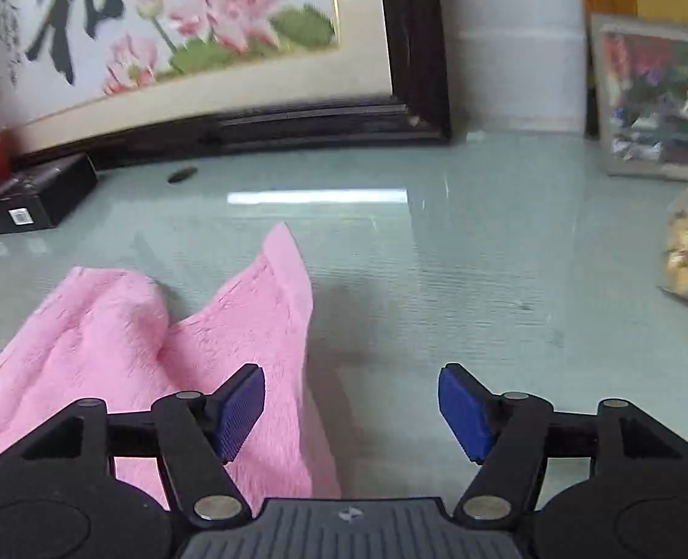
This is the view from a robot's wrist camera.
camera-nearest of the surface at (338, 263) and the surface at (40, 16): the surface at (338, 263)
farther from viewpoint the surface at (503, 11) vs the surface at (457, 285): the surface at (503, 11)
measured depth of the surface at (686, 238): 0.205 m
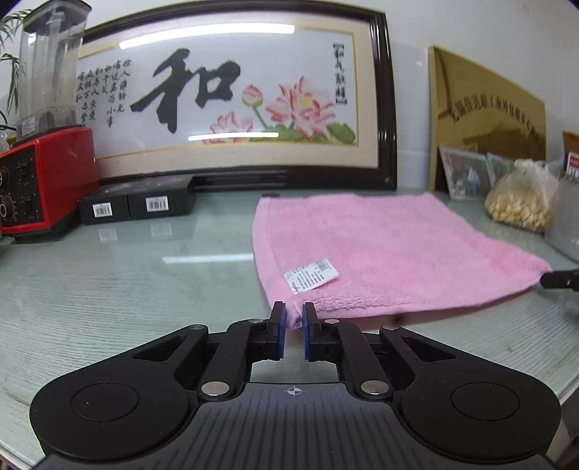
camera-nearest of the surface at (442, 150) and the surface at (300, 51): the surface at (300, 51)
farther from viewpoint the surface at (219, 209) vs the surface at (187, 238): the surface at (219, 209)
measured depth of the surface at (245, 104): 0.490 m
